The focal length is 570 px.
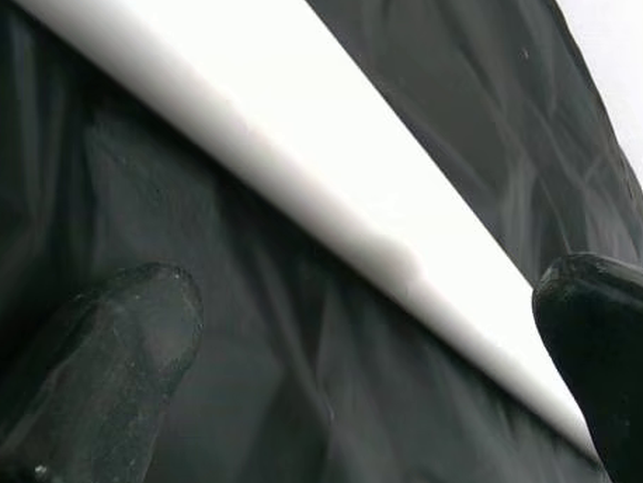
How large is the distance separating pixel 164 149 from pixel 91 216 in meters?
0.022

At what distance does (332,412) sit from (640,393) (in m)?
0.077

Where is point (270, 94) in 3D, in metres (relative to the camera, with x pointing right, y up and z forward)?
(-0.010, 0.029, 0.111)

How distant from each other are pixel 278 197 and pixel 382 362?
0.184 feet

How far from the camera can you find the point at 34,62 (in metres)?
0.100

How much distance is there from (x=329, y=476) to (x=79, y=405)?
82 millimetres

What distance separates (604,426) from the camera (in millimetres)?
79

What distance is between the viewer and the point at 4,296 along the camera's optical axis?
8.7 cm

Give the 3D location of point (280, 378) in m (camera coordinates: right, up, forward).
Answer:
(-0.009, -0.031, 0.127)

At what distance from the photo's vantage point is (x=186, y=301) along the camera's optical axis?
0.091 metres

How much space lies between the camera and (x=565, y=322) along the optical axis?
0.088m

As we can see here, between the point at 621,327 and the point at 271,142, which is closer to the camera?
the point at 621,327

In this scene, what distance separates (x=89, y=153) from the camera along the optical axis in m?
0.107

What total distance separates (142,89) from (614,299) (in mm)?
88

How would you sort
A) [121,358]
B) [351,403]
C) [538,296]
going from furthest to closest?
[351,403] > [538,296] > [121,358]

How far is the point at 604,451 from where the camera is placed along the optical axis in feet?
0.258

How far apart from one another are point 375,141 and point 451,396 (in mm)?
87

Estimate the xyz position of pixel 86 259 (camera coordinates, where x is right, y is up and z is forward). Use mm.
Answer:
(-42, -3, 101)

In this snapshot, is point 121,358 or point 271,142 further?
point 271,142

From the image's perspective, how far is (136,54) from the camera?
0.329 feet

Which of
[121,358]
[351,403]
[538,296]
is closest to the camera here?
[121,358]

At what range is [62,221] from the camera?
0.099m

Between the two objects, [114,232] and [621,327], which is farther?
[114,232]
